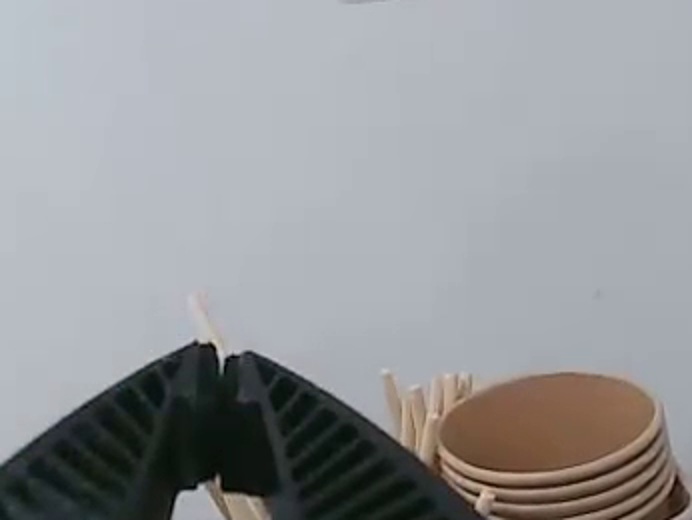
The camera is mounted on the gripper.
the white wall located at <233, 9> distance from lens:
52.2 centimetres.
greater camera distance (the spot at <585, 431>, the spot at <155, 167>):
The spot at <155, 167>.
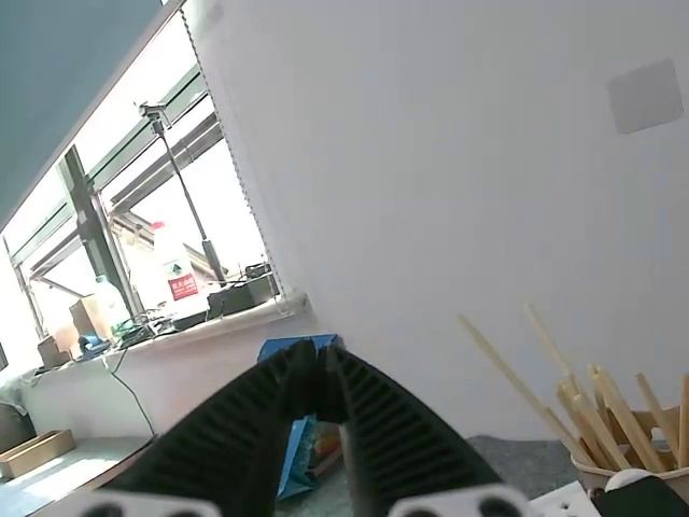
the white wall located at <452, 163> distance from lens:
59.5 centimetres.
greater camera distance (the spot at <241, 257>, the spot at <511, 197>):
The spot at <241, 257>.
